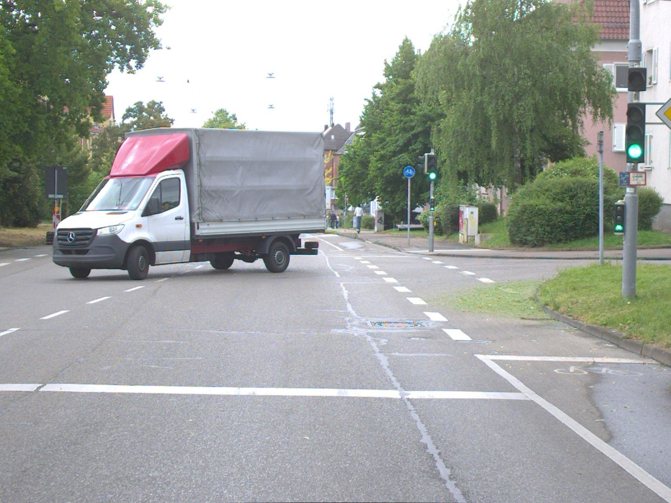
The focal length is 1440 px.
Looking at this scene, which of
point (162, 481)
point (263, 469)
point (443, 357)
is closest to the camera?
point (162, 481)

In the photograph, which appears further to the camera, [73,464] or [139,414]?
[139,414]

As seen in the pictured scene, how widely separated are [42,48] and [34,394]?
39.5 metres

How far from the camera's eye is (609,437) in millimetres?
10349

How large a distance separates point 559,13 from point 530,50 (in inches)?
117

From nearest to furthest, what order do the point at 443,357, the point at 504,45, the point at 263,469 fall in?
the point at 263,469 → the point at 443,357 → the point at 504,45

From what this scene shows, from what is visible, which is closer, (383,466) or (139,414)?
(383,466)

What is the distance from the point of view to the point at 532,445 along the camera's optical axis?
9.85 metres

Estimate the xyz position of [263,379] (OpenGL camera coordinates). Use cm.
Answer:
(-67, -119, -1353)

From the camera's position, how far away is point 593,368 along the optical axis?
50.0 ft

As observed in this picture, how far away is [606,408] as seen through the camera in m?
12.0

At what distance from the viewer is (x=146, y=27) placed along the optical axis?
51.7 meters

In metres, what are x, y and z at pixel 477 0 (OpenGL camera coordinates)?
(5.25, 9.19, -52.85)

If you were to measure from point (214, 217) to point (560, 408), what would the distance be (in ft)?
63.7

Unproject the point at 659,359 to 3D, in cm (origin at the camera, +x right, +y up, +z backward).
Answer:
(370, -122, -1641)

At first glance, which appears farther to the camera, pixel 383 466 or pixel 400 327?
pixel 400 327

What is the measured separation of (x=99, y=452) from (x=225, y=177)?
22.1 metres

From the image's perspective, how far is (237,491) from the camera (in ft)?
26.4

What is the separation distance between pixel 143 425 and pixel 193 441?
816mm

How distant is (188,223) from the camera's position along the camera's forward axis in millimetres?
30191

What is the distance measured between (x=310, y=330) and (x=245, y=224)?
1300 centimetres

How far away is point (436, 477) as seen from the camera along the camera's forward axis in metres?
8.69

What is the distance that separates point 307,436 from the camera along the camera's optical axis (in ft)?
33.3
